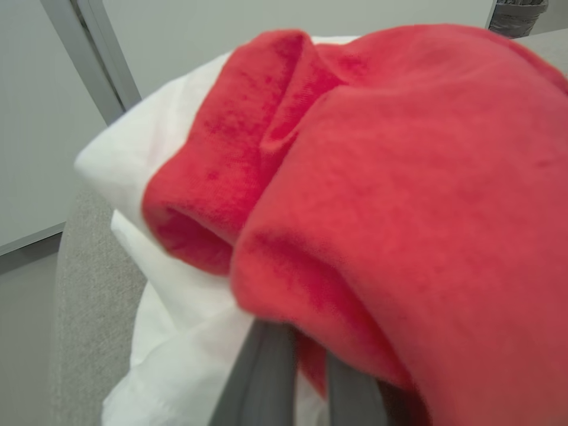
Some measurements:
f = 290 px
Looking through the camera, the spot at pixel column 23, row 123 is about 48.3cm away.
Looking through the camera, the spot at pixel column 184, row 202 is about 8.2cm away.
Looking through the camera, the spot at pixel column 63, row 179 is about 56.4cm away.
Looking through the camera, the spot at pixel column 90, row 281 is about 18.2cm away.
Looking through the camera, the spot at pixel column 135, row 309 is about 15.5cm away.
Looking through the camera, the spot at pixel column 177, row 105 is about 10.2cm away.
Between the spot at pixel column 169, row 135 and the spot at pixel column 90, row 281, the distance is 13.6cm.
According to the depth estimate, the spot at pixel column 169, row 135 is 9.6cm from the camera.
